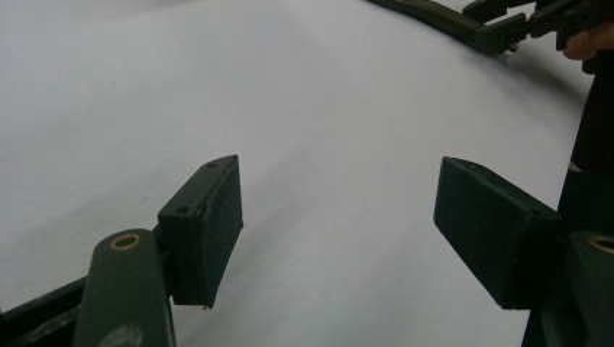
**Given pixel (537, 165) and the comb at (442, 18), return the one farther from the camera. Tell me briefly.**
Comparing the comb at (442, 18) and pixel (537, 165), the more distant object is the comb at (442, 18).

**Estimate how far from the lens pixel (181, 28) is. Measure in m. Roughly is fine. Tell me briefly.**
The range from the camera to pixel (181, 28) is 0.19 meters.

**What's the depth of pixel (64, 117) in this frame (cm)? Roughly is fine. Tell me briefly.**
Relative to the camera, pixel (64, 117) sits at a depth of 14 centimeters.

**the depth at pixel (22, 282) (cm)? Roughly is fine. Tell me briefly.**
The estimated depth of pixel (22, 282) from the camera is 11 centimeters.

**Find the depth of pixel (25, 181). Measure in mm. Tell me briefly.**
From the viewpoint of this photo, pixel (25, 181) is 124 millimeters away.

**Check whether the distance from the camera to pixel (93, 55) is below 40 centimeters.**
Yep.

